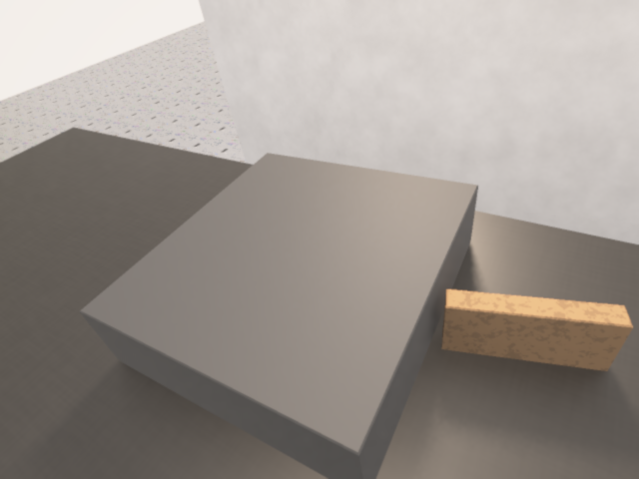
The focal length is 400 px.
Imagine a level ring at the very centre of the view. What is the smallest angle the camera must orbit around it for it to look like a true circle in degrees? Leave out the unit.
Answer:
50
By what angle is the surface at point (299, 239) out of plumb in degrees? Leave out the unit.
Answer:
90
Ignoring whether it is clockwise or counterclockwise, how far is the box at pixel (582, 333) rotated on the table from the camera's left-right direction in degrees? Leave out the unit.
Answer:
15
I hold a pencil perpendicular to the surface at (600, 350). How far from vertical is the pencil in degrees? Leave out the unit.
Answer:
90
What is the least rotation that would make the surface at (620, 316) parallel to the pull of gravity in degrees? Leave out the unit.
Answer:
90
